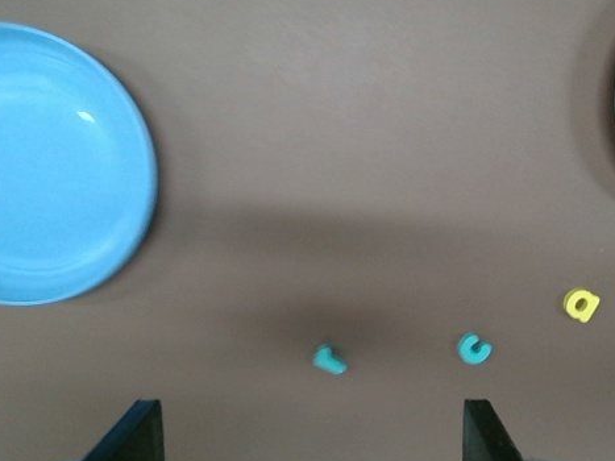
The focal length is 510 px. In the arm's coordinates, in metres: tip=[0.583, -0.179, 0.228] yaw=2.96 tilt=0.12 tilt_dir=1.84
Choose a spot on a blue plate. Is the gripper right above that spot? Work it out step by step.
Blue plate: pixel (40, 178)
Going straight down, the gripper lands at: (317, 237)
Error right in the picture ≈ -0.204 m
Error up in the picture ≈ 0.054 m
Picture right, in the arm's axes = (cos(yaw), sin(yaw)) = (cos(2.96), sin(2.96)) = (-0.984, 0.181)
Picture up, in the arm's axes = (-sin(yaw), cos(yaw)) = (-0.181, -0.984)
Move = error right × picture right + error up × picture up = -0.204 × (-0.984, 0.181) + 0.054 × (-0.181, -0.984) = (0.191, -0.090) m
Goal = tip + move = (0.583, -0.179) + (0.191, -0.090) = (0.774, -0.269) m
Length of the move = √(0.191² + (-0.090)²) = 0.211 m
Lined up (within 0.02 m)? 0.211 ≥ 0.02, so no
